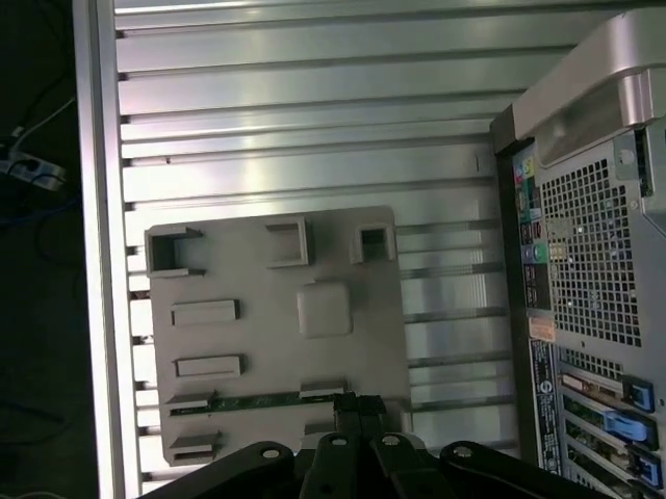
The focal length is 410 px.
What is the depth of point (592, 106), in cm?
24.3
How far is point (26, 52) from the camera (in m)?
1.188
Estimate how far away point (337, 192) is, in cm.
37.0
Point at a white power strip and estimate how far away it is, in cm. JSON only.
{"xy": [28, 166], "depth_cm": 115.4}
